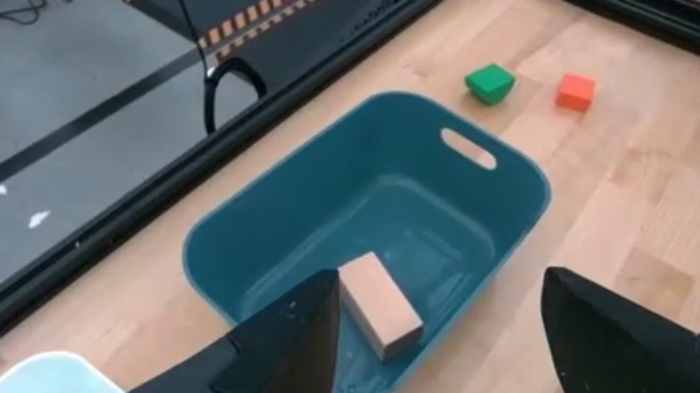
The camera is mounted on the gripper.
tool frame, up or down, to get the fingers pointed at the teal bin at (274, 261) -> Down
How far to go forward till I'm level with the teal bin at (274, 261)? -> 0.232 m
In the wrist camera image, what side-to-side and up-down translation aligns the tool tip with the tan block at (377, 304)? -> 0.018 m left, then 0.112 m down
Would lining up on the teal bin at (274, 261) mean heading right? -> Nope
